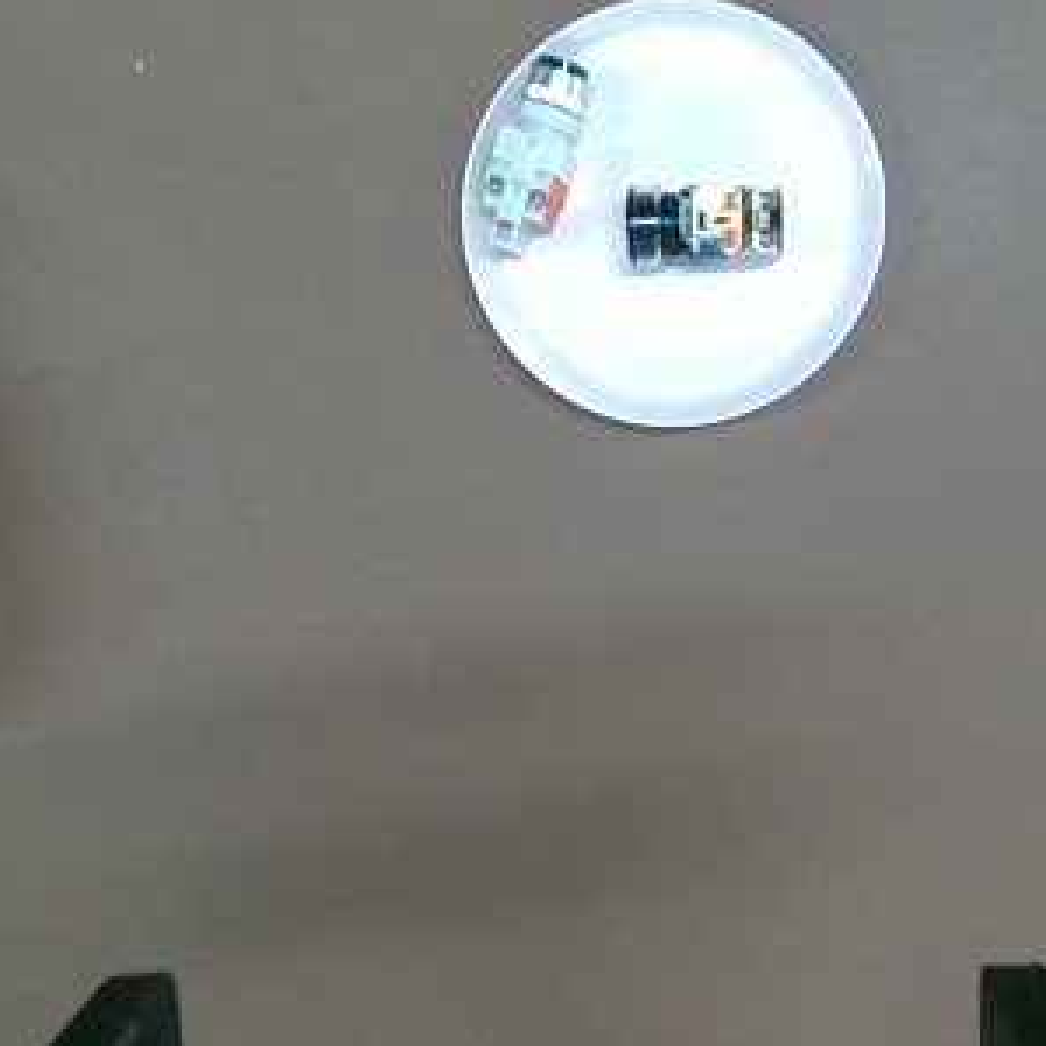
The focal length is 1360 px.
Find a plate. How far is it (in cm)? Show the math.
Location: (704, 92)
Edge pixels: (463, 213), (883, 213)
Size in the image = 883 - 463 = 420 px
Physical size ≈ 18.3 cm
Depth = focal length * physical size / size in the image = 1360 * 18.3 / 420 = 59.3 cm
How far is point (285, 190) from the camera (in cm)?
61.2
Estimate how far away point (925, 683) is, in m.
0.617
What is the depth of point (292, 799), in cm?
64.0
